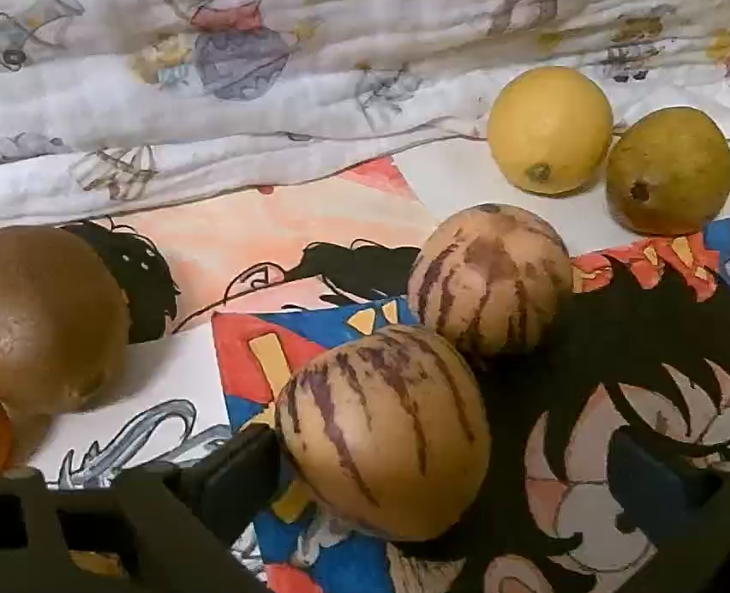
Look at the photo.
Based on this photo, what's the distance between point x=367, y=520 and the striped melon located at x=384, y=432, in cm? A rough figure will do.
It comes to 2 cm.
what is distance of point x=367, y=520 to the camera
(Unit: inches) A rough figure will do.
Depth: 6 in.
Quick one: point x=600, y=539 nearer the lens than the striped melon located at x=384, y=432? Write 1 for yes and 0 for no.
0
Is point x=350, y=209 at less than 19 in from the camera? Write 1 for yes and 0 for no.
1
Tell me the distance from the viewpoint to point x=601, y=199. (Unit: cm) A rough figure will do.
Around 27 cm.
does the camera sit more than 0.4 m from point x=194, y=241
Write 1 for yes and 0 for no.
0
